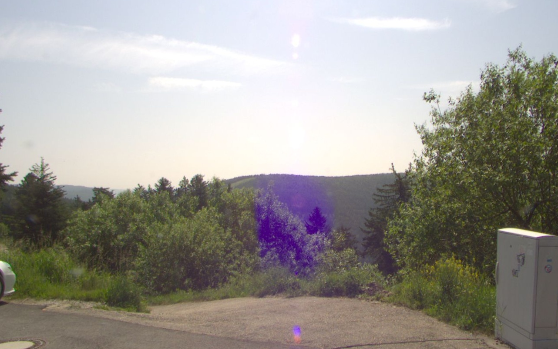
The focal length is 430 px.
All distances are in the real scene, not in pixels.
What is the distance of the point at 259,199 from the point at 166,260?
5.07 meters

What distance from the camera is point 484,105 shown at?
1025cm

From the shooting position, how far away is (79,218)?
88.7 feet

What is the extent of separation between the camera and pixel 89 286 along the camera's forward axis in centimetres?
952

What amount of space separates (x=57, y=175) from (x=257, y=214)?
18.5 metres

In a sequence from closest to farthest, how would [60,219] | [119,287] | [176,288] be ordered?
[119,287] < [176,288] < [60,219]

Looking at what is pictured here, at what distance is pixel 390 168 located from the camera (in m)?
60.5

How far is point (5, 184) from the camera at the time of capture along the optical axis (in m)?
19.7

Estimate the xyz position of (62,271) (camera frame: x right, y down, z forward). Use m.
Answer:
(-4.74, 2.07, 9.43)

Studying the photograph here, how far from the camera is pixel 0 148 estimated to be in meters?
19.0

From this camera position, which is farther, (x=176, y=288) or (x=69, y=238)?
(x=69, y=238)

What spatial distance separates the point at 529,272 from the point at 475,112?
4.49m

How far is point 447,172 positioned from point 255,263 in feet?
26.0

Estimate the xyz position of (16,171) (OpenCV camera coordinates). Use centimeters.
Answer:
(-1188, -8, 1981)

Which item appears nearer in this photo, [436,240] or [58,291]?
[58,291]

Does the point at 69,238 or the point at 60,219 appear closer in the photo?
the point at 69,238

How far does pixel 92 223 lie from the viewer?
1044 inches

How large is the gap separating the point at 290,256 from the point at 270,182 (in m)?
3.34

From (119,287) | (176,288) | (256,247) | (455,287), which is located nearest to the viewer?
(455,287)

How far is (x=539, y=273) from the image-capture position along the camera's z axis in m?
4.44

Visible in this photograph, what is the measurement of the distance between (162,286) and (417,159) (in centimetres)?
912

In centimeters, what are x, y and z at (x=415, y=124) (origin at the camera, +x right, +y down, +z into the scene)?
(435, -151, 1364)

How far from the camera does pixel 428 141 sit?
39.6ft
